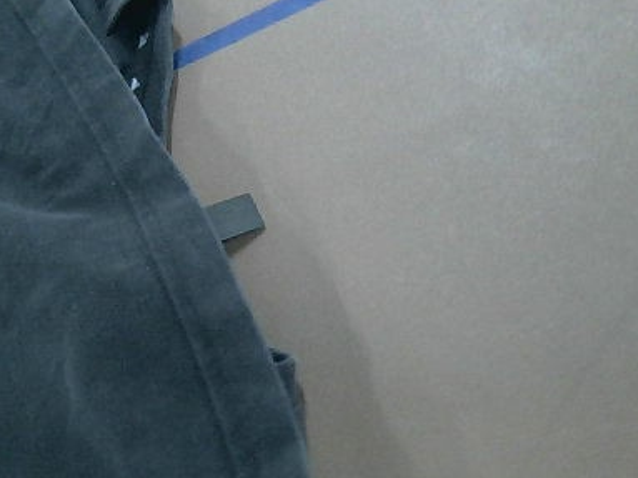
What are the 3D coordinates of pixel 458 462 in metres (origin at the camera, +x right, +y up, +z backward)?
(0.041, -0.065, -0.225)

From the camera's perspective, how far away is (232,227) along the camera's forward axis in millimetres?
276

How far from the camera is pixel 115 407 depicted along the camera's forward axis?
0.235 metres

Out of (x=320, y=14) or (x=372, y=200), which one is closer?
(x=372, y=200)

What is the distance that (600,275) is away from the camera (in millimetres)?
236

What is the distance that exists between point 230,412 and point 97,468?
47mm

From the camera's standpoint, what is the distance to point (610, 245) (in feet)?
0.784

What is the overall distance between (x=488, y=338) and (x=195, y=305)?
0.091 m

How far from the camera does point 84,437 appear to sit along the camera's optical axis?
237 millimetres

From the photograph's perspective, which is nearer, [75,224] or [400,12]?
[75,224]

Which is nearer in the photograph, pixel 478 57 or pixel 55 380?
pixel 55 380

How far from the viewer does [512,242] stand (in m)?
0.248

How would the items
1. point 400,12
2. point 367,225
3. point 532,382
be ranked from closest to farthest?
point 532,382 < point 367,225 < point 400,12

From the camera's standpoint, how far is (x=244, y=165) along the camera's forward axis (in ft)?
0.949

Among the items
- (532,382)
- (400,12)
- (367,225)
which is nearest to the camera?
(532,382)

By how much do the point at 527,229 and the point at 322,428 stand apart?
0.090 m

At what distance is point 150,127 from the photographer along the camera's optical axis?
0.931ft

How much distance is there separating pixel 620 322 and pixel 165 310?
5.35 inches

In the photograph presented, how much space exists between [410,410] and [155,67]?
6.84 inches

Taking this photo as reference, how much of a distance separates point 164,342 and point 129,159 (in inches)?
3.08

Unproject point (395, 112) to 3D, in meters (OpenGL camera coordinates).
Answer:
(0.027, 0.045, -0.280)

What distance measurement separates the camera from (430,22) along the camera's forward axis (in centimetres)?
29.2

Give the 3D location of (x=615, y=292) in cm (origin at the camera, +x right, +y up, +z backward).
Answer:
(8.6, -1.6, -23.3)
